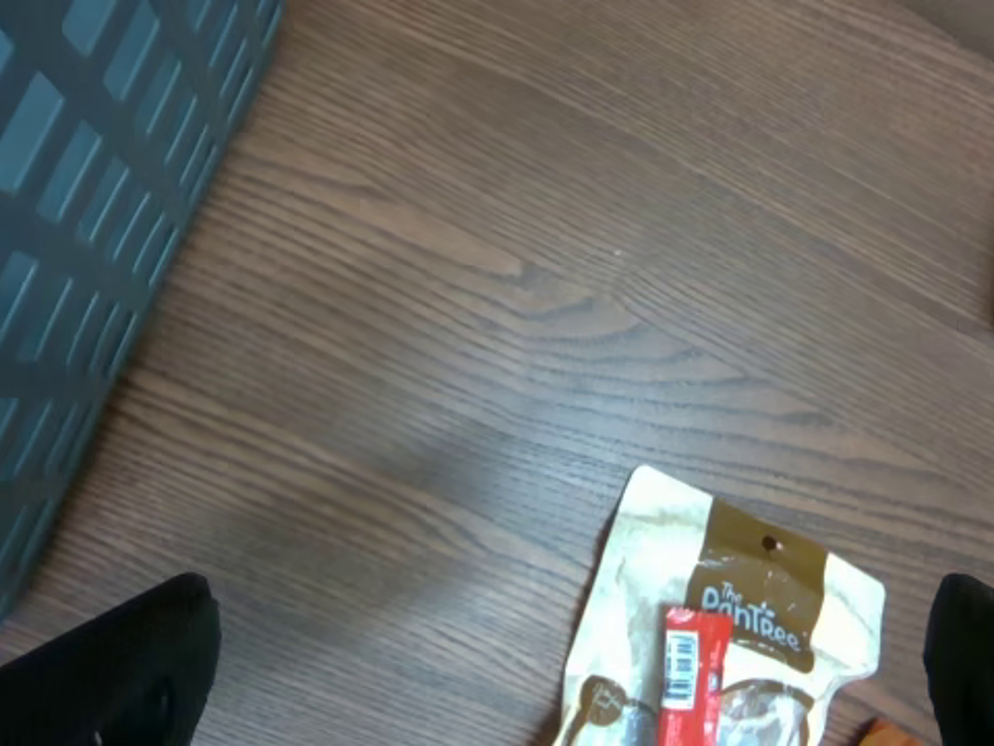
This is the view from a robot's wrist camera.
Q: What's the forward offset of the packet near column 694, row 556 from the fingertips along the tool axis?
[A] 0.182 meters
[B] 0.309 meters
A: A
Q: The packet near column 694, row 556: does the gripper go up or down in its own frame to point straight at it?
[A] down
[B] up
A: A
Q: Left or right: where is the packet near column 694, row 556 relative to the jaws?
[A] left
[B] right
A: B
